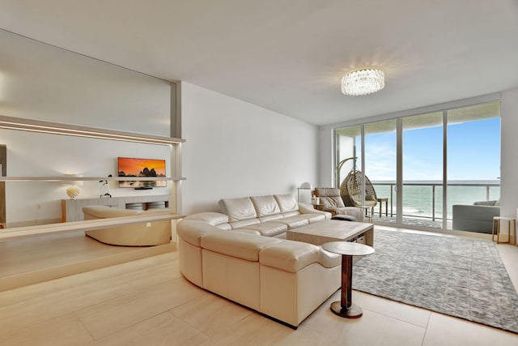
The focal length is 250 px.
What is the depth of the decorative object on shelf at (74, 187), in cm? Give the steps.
Endpoints: (73, 173), (73, 199)
Real size ≈ 36.0 cm
Size in the image = 199 − 173 = 26 px
Distance from the camera = focal length × real size ÷ size in the image = 250 × 36.0 ÷ 26 = 346.2 cm
